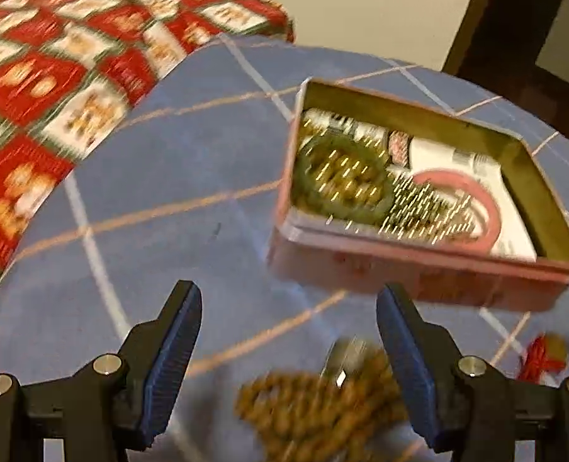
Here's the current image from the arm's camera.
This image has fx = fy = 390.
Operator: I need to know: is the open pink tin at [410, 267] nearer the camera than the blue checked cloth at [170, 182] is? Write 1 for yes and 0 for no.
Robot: 1
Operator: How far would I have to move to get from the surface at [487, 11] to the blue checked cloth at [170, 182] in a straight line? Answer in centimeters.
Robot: They're about 305.0 cm apart.
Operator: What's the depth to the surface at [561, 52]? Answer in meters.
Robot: Around 2.324 m.
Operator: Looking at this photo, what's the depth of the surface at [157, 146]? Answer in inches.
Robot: Its depth is about 9.7 in.
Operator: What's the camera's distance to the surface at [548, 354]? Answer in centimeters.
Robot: Close to 18.6 cm.
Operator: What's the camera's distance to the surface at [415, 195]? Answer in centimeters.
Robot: The camera is 24.2 cm from the surface at [415, 195].
